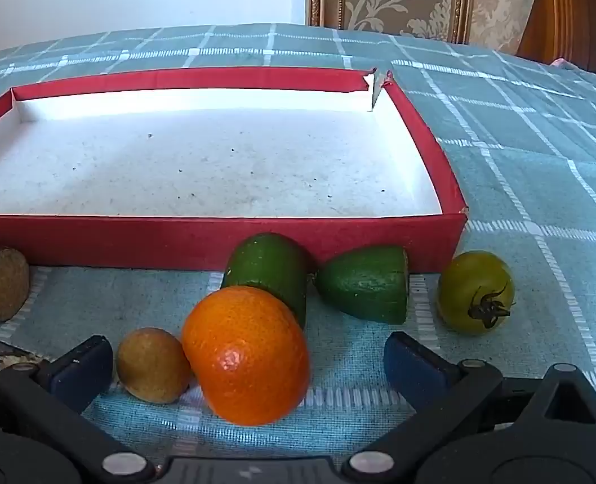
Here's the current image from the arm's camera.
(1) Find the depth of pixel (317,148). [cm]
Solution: 27.7 cm.
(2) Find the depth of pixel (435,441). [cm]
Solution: 6.4 cm.
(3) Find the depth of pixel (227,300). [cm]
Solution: 12.2 cm.
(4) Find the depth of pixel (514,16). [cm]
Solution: 91.8 cm.
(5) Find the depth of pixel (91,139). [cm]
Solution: 27.3 cm.
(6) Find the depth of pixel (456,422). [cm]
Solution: 6.9 cm.
